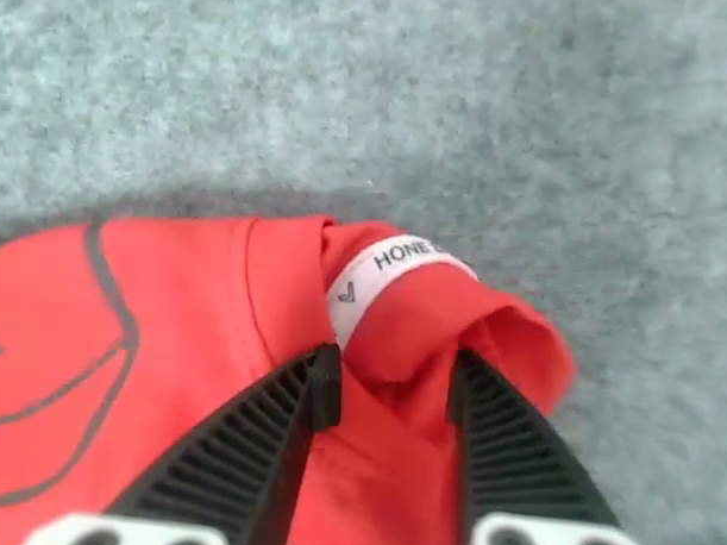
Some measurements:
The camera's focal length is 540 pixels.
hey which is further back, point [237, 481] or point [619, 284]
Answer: Point [619, 284] is the more distant one.
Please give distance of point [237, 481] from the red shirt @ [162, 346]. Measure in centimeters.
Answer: Roughly 5.4 cm in a straight line.
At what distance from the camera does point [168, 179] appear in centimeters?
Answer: About 13.9 cm from the camera.
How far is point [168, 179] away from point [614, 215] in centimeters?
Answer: I'd say 11.6 cm.
